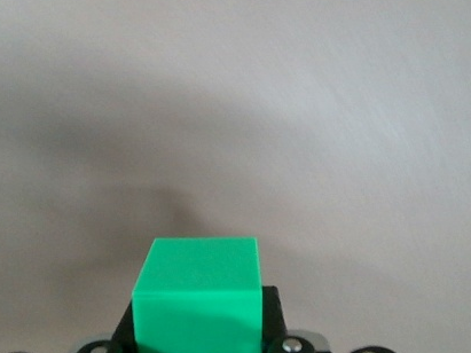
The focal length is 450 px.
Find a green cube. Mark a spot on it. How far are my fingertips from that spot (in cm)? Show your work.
Where the fingertips would meet: pixel (206, 311), depth ~ 16.4 cm
Green cube: pixel (198, 293), depth ~ 11.9 cm
Ahead = object depth - fingertip depth = 11.9 - 16.4 = -4.5 cm
Right of the fingertips ~ 0.1 cm
Down from the fingertips ~ -2.1 cm
Total distance = sqrt(ahead**2 + right**2 + down**2) = sqrt((-4.5)**2 + 0.1**2 + (-2.1)**2) = 5.0 cm
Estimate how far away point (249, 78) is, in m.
0.21
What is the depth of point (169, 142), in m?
0.22
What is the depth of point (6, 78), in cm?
21.7
